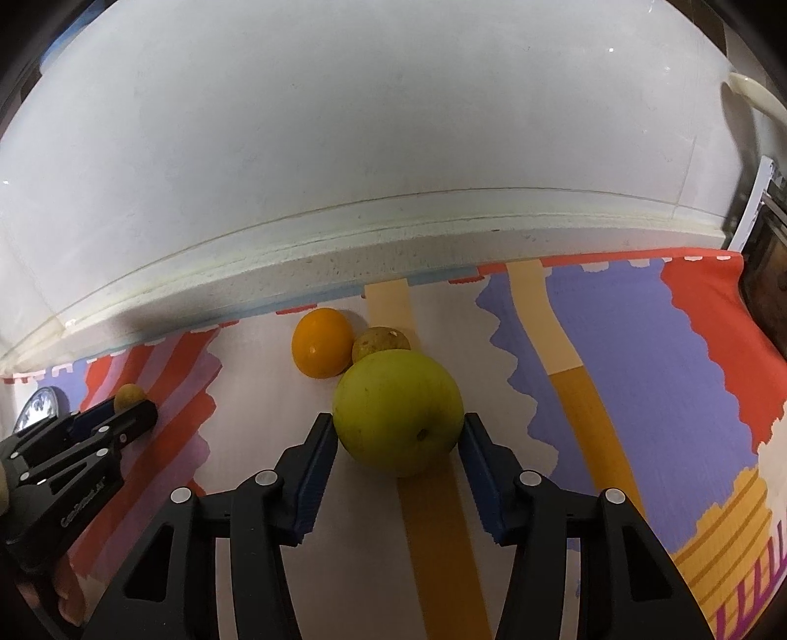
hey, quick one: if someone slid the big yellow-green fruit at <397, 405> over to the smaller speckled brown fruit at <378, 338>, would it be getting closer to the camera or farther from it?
Farther.
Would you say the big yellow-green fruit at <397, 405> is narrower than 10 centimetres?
Yes.
